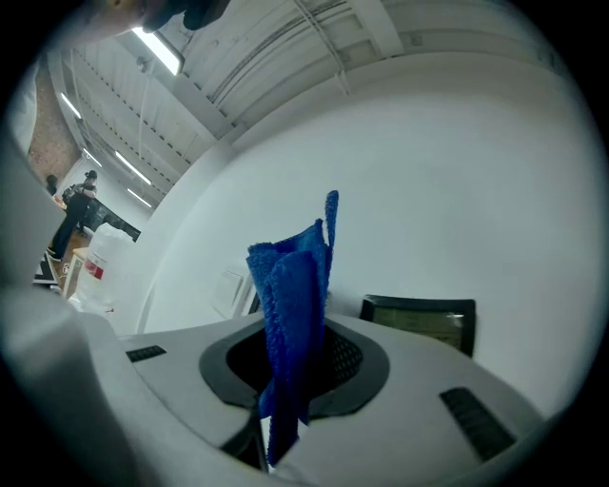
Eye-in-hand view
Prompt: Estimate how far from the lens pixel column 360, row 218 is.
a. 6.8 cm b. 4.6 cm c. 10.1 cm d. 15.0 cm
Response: d

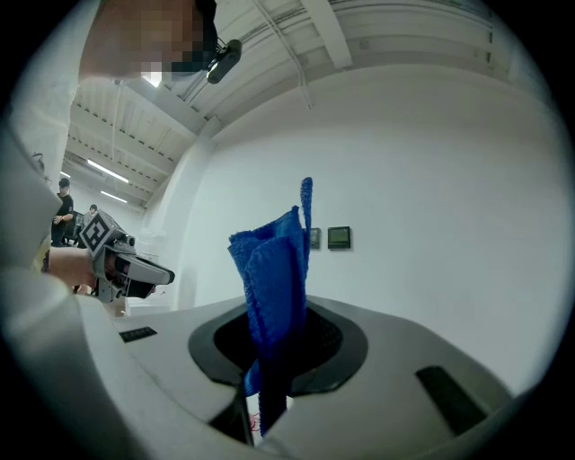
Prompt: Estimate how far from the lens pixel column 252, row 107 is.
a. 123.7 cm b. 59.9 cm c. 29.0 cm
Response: a

